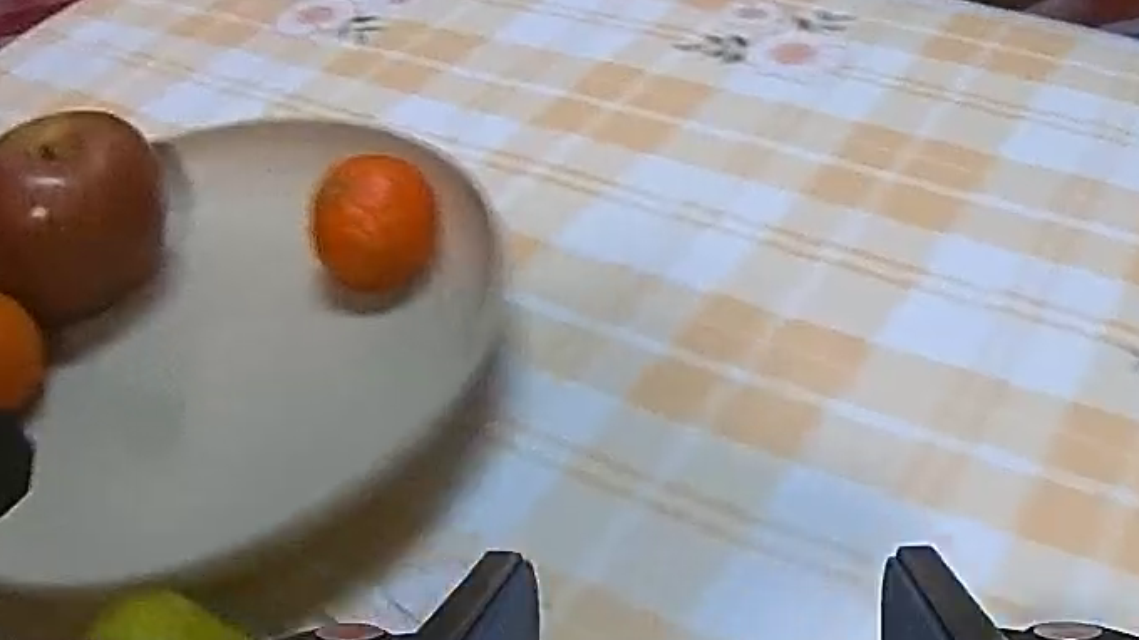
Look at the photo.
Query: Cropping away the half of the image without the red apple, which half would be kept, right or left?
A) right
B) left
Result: B) left
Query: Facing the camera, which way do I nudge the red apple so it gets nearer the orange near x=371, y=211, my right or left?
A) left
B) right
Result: A) left
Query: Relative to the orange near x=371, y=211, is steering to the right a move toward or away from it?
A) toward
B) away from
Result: B) away from
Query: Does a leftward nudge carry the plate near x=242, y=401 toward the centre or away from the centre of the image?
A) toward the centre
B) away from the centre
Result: B) away from the centre
